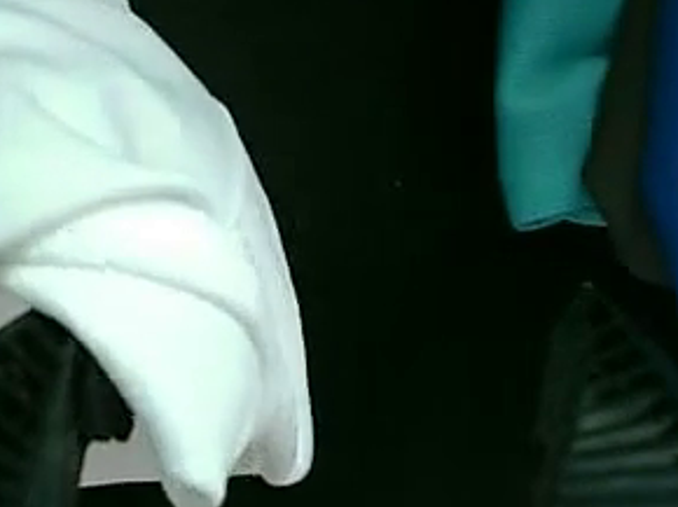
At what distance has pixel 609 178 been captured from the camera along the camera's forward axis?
19.5 centimetres

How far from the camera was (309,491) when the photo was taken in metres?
0.244

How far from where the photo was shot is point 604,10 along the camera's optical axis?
0.682ft

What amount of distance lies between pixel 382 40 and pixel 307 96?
2.1 cm

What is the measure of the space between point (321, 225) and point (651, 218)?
0.253ft

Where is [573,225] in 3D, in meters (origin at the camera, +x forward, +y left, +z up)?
(0.249, -0.052, 0.007)

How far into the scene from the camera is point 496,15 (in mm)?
241

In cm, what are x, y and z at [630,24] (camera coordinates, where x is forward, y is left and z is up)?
(20.0, -5.2, 4.2)

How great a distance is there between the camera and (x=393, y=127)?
9.38 inches

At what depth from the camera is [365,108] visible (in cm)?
23.6

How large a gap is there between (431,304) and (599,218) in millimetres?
51

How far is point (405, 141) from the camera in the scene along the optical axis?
0.785ft

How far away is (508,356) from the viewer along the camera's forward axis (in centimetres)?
24.9

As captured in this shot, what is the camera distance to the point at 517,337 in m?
0.250

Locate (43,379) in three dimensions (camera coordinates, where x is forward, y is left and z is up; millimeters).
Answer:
(110, 31, -13)

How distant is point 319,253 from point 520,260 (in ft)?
0.148

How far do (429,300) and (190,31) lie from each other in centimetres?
8.0
